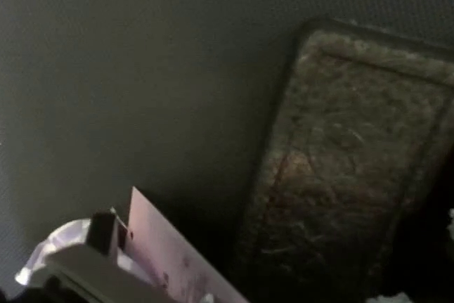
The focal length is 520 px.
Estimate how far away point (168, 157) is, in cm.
21.0
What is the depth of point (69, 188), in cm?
22.3
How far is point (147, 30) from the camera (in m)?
0.19
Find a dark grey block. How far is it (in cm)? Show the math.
Location: (379, 98)
Endpoints: (262, 161), (413, 211)
Apparent size = √((413 - 262)² + (211 - 161)²) = 159 px
Real size ≈ 5.1 cm
Depth = focal length · real size / apparent size = 520 · 5.1 / 159 = 16.7 cm
